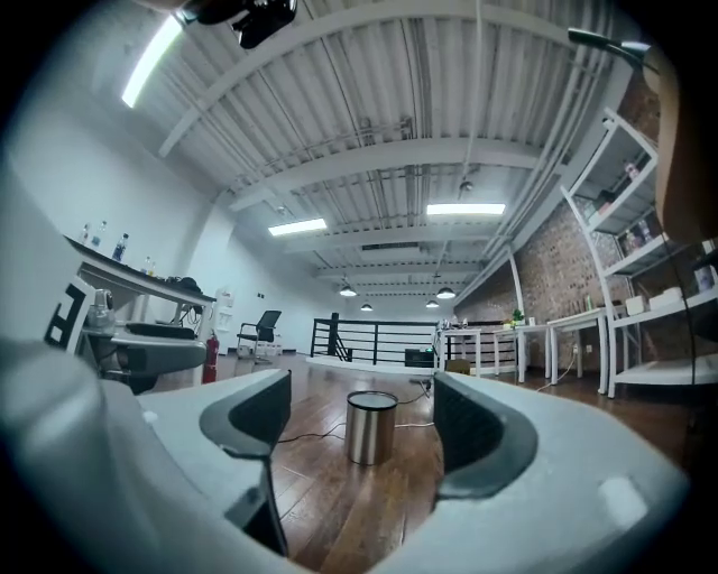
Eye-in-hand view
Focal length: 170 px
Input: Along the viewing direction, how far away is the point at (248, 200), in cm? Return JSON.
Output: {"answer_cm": 229.2}
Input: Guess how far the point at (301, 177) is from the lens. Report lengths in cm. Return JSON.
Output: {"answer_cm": 203.3}
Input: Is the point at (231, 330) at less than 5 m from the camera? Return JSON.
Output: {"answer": true}
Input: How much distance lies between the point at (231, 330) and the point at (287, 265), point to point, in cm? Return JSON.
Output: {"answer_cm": 223.6}
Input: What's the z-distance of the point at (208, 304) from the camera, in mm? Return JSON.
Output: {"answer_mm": 1078}
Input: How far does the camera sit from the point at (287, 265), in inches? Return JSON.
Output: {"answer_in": 171.7}
